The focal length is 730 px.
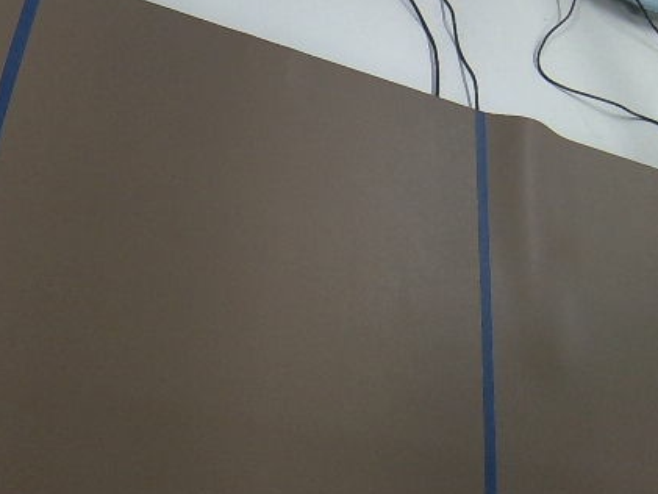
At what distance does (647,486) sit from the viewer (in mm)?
614

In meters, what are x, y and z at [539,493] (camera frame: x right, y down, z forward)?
(0.161, 0.189, 0.568)

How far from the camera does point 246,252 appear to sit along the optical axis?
53.6 cm

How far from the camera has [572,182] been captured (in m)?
0.703

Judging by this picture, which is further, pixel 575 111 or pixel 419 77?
pixel 575 111

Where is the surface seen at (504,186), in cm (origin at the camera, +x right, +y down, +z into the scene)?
(15.6, -5.4, 66.6)

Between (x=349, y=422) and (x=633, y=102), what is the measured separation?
2.139 ft

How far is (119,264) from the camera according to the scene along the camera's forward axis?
49.2 centimetres

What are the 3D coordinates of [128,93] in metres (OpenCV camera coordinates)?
(-0.151, -0.117, 0.542)

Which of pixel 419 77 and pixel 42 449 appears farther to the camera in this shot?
pixel 419 77

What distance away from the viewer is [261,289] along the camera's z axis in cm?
53.1

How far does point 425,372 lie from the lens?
564 millimetres

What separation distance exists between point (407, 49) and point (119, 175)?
1.419 feet

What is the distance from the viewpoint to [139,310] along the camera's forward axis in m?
0.487

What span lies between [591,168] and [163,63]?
0.417 m

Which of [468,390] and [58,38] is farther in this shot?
[468,390]

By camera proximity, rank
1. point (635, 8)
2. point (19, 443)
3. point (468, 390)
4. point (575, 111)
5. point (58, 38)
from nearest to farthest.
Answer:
point (19, 443) → point (58, 38) → point (468, 390) → point (575, 111) → point (635, 8)

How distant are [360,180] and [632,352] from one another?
0.940 ft

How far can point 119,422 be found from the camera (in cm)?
45.5

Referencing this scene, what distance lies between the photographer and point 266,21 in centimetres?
76.5

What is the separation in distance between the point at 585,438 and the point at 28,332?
44.0 centimetres

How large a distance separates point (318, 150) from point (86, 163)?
18.7 cm

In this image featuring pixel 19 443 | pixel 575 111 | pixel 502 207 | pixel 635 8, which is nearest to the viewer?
pixel 19 443
